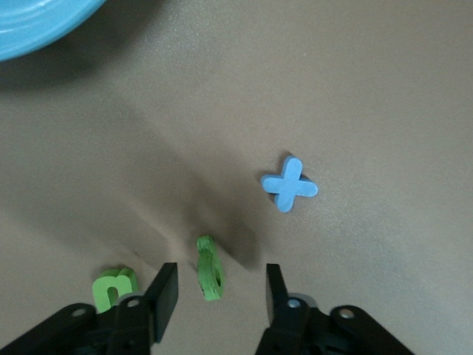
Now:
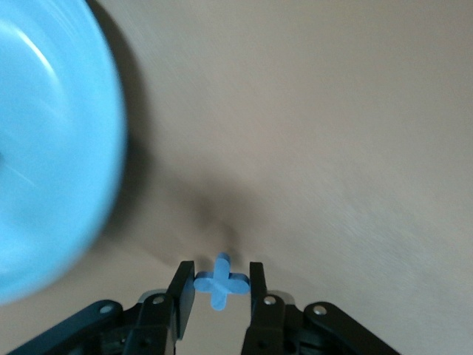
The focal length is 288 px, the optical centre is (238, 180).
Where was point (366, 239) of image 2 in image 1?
[431, 82]
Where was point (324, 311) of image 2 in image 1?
on the gripper
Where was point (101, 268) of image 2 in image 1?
[108, 68]
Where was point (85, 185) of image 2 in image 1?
out of view
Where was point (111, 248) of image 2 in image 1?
[123, 42]
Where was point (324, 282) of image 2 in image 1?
[373, 129]
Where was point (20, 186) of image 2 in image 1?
out of view
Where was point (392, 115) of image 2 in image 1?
out of view
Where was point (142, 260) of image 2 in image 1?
[160, 65]
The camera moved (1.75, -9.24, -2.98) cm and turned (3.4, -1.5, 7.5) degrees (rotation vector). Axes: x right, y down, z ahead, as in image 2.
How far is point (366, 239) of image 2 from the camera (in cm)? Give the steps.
Same point in image 1: (431, 82)
Lens distortion: small
Without the rotation = (431, 82) rotated by (-3.4, 1.5, -7.5) degrees = (425, 75)
Disparity in y = 75 - 239 = -164 px
Pixels from centre = 75 - 180 = -105 px
Depth = (focal length * move down - pixels from centre * move ahead) / disparity = (288 * (-9.24) - (-105) * (-2.98)) / (-164) = (-2661.12 - 312.9) / (-164) = -2974.02 / (-164) = 18.1 cm
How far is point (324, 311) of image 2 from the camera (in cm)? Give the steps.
Same point in image 1: it moves with the camera, so can't triangulate
Estimated depth ~ 10.7 cm
